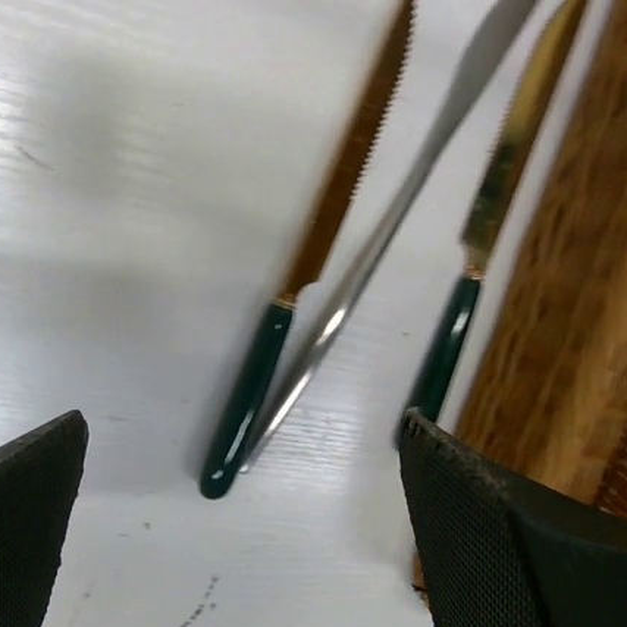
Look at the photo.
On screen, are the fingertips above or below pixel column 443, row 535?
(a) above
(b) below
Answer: (a)
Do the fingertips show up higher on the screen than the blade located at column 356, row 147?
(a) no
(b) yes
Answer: (a)
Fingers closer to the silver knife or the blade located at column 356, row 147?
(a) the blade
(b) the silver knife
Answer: (a)
